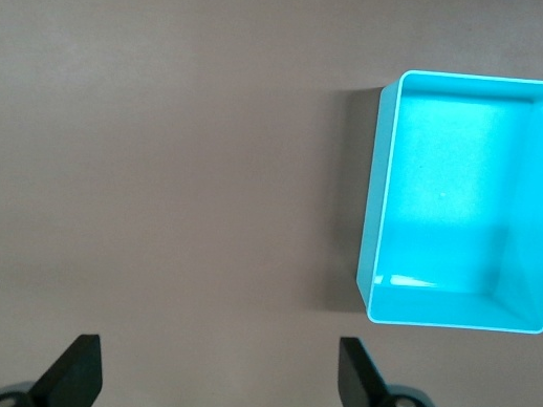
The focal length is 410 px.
Can you tell me whether point (393,41) or point (349,327) is closer to the camera? point (393,41)
From the camera, how far is point (360,19)? Answer in cm. 55.9 cm
Estimate how far from the lens point (221,147) is. Answer in cm. 58.6 cm
Could you estimate how far point (375,249) is from the camera? Answer in cm. 51.9 cm
Estimate the camera's range to point (29,186). Answer in cm. 58.6 cm
In this picture, how far from the camera is point (446,118)? Answer in cm. 58.9 cm
Tell me the distance between point (446,118) and point (360,19). Answer in cm. 18.5 cm
